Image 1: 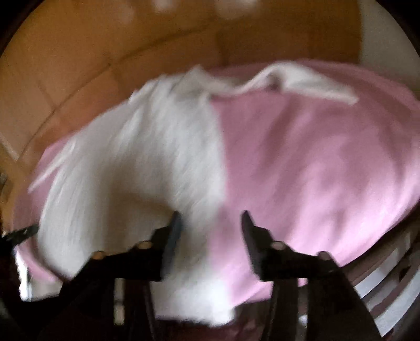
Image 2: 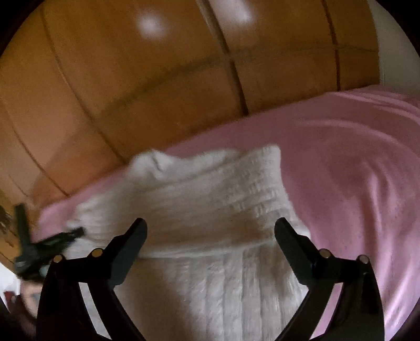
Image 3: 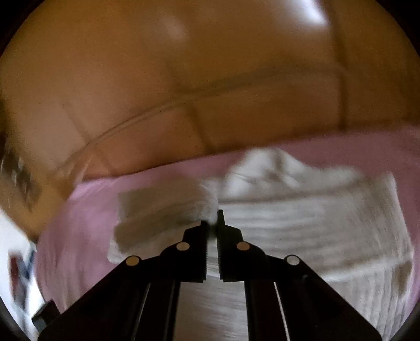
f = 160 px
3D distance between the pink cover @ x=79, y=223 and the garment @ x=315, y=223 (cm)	59.5
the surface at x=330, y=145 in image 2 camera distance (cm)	20.4
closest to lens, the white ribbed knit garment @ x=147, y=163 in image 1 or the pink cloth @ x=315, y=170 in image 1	pink cloth
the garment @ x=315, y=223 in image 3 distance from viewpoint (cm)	17.3
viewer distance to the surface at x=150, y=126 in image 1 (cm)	23.3
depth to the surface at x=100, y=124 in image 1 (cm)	31.7
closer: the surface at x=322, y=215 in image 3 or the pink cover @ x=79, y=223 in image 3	surface at x=322, y=215 in image 3
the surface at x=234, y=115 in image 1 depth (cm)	21.2
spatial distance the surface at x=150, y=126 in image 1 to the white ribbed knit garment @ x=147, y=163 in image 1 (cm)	7.1
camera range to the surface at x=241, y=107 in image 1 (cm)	22.0
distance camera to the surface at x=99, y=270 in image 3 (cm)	23.3
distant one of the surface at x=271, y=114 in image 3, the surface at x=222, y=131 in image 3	surface at x=222, y=131 in image 3
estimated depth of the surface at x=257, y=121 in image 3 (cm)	32.9
